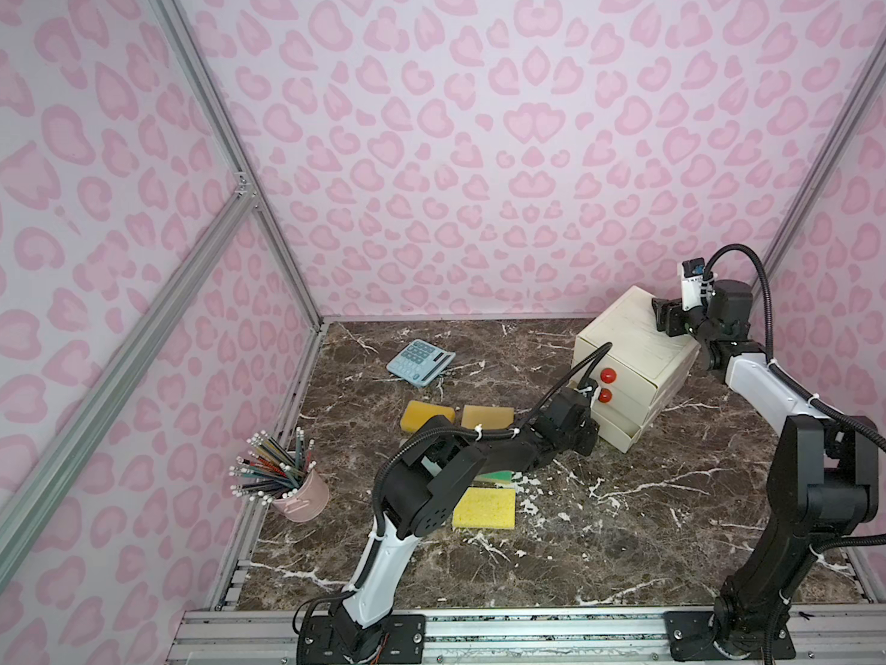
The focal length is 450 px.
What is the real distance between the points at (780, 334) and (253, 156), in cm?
127.9
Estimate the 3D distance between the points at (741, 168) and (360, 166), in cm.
80.9
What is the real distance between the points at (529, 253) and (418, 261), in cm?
28.1
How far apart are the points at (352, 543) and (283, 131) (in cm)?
81.8
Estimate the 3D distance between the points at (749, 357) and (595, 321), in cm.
30.9
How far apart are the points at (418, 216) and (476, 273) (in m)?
0.210
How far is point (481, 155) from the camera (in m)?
0.942
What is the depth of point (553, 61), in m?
0.817
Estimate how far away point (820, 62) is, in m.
0.807
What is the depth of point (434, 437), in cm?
57.0
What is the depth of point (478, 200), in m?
1.014
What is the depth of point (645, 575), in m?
0.815
